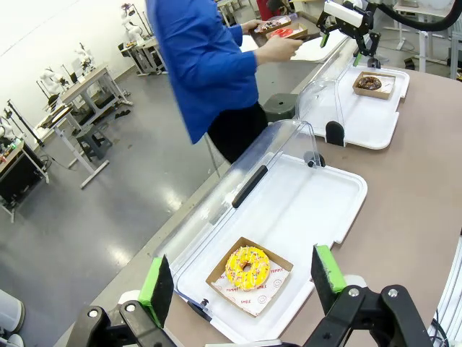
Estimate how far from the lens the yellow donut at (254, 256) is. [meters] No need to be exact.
0.52
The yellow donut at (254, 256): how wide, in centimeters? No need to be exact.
9
